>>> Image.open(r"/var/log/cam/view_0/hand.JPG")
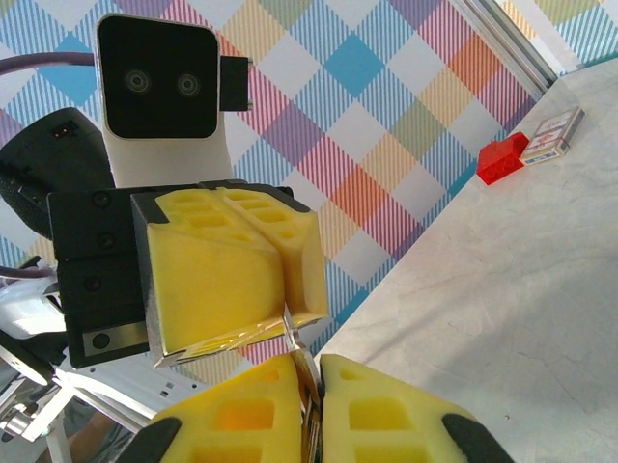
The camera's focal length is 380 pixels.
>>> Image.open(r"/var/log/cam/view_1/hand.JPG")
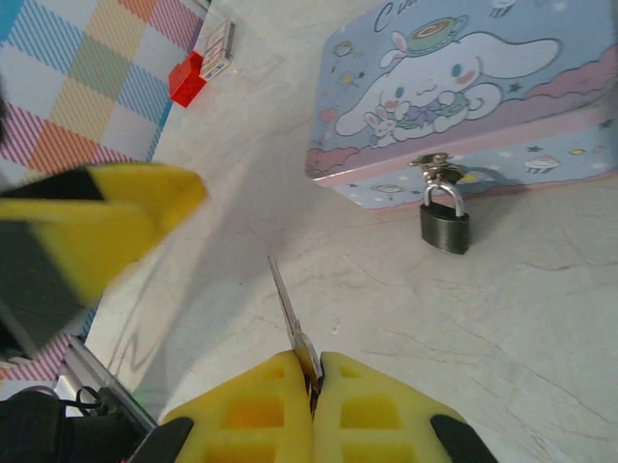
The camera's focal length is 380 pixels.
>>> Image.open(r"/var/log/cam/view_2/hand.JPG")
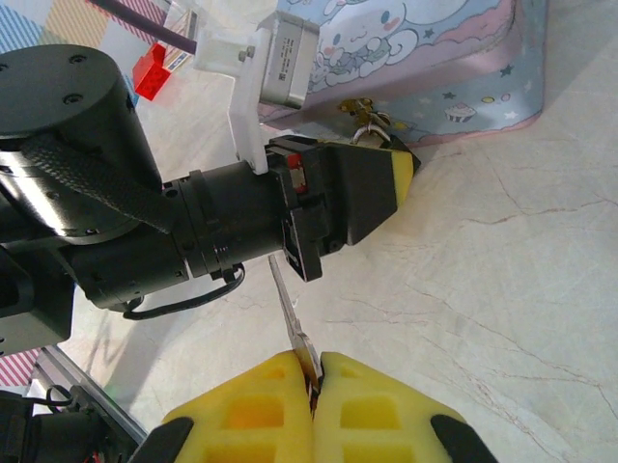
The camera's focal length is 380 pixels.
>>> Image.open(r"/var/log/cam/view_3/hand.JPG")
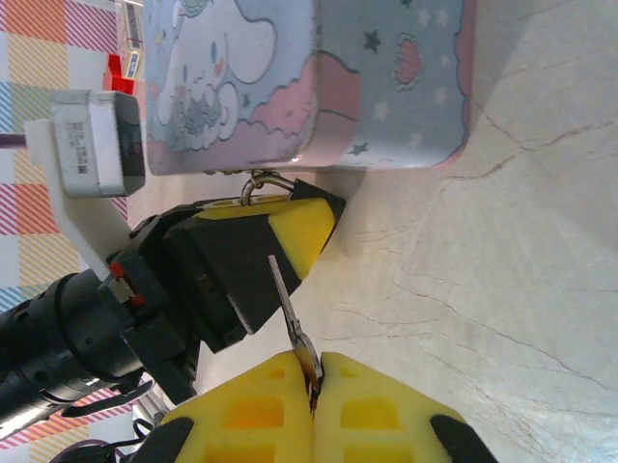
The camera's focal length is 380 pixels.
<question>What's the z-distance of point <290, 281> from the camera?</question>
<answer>From where the picture was taken, point <290, 281> is about 17.5 cm away.</answer>
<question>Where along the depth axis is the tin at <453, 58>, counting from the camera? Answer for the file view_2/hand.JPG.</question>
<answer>The distance from the camera to the tin at <453, 58> is 17.2 cm.</answer>
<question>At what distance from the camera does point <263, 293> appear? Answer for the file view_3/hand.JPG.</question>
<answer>Point <263, 293> has a depth from the camera of 17.3 cm.</answer>
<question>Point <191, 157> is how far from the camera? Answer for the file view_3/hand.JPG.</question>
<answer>Point <191, 157> has a depth from the camera of 16.5 cm.</answer>
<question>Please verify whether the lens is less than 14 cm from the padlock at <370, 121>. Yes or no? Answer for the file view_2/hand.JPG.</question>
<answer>no</answer>
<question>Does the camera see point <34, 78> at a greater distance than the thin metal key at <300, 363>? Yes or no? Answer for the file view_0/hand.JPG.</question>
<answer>yes</answer>
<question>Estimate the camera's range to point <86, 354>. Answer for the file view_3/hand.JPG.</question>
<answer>From the look of it, point <86, 354> is 16.8 cm from the camera.</answer>
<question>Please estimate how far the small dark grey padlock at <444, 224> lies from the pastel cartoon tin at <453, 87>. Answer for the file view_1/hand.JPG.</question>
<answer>The 3D distance between the small dark grey padlock at <444, 224> and the pastel cartoon tin at <453, 87> comes to 8.0 cm.</answer>
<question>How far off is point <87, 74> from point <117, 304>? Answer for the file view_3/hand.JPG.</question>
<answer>From point <117, 304> to point <87, 74> it is 73.5 cm.</answer>
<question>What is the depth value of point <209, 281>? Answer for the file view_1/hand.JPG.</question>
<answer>The range from the camera to point <209, 281> is 44.0 cm.</answer>
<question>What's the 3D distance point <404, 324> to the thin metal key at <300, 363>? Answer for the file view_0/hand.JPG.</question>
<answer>Measured point to point, point <404, 324> and the thin metal key at <300, 363> are 49.1 cm apart.</answer>
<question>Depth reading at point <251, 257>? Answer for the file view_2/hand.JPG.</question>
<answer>The estimated depth of point <251, 257> from the camera is 20.2 cm.</answer>
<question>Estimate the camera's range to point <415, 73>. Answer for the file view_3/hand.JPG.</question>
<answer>The distance from the camera to point <415, 73> is 12.1 cm.</answer>
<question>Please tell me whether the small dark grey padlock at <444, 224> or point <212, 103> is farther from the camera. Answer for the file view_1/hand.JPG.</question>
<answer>Of the small dark grey padlock at <444, 224> and point <212, 103>, the one farther from the camera is point <212, 103>.</answer>
